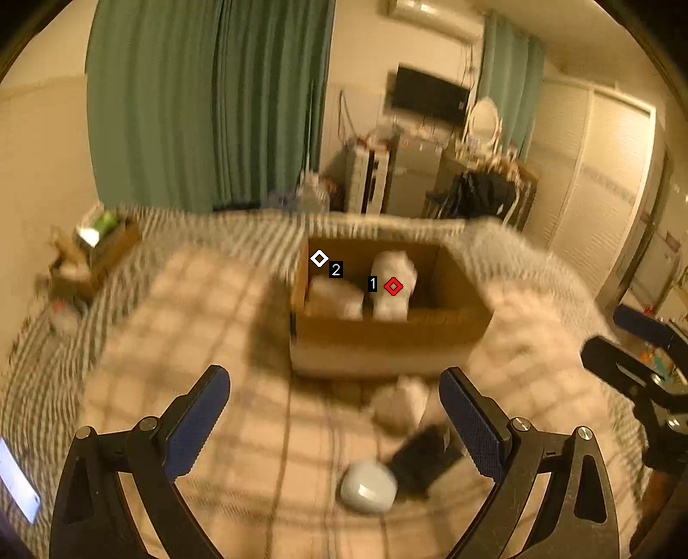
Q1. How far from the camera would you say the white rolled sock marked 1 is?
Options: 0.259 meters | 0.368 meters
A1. 0.368 meters

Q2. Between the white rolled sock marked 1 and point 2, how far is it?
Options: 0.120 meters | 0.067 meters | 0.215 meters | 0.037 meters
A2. 0.120 meters

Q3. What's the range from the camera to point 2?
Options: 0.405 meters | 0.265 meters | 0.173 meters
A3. 0.405 meters

